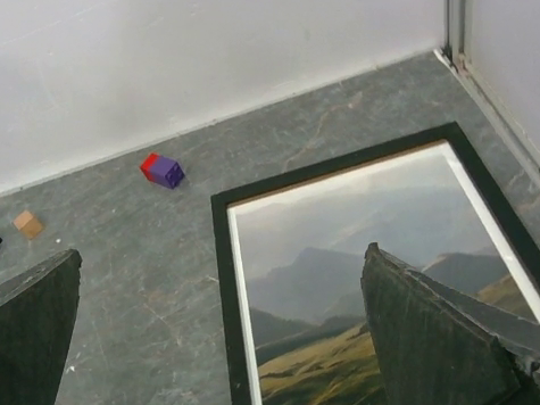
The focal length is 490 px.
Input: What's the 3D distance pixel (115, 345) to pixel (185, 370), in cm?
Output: Approx. 10.6 centimetres
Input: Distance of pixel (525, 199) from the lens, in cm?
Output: Approx. 57.2 centimetres
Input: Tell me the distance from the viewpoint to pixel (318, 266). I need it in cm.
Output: Approx. 58.8 centimetres
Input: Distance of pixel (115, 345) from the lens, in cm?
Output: Approx. 59.0 centimetres
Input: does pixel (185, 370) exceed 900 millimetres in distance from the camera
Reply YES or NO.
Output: NO
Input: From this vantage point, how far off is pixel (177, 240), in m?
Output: Approx. 0.671 metres
